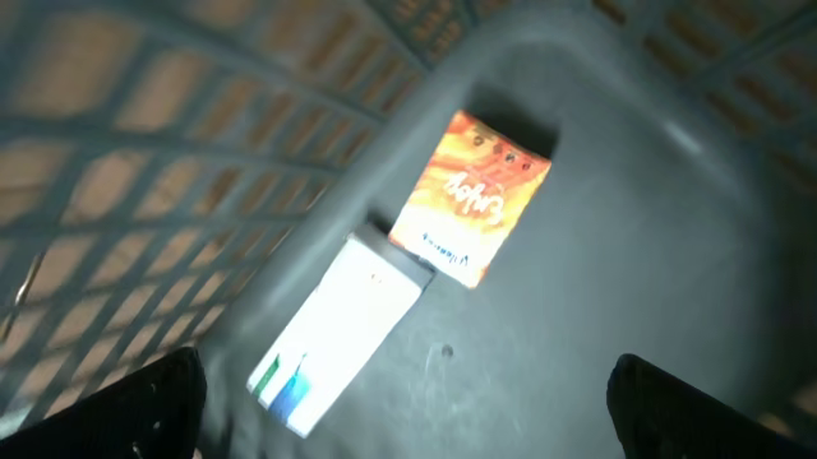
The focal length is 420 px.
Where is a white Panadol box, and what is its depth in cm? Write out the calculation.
Location: (373, 284)
Endpoints: (302, 306), (369, 356)
Size in the image = sqrt((369 - 302)^2 + (356 - 306)^2) = 84 px
Physical size ≈ 4.7 cm
Distance from the camera = focal length * physical size / size in the image = 420 * 4.7 / 84 = 23.5 cm
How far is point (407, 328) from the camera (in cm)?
24.6
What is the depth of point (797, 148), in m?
0.163
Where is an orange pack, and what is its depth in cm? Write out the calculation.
Location: (483, 176)
Endpoints: (432, 263), (505, 137)
Size in the image = sqrt((505 - 432)^2 + (263 - 137)^2) = 146 px
Physical size ≈ 7.2 cm
Distance from the camera = focal length * physical size / size in the image = 420 * 7.2 / 146 = 20.7 cm
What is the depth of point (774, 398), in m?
0.191
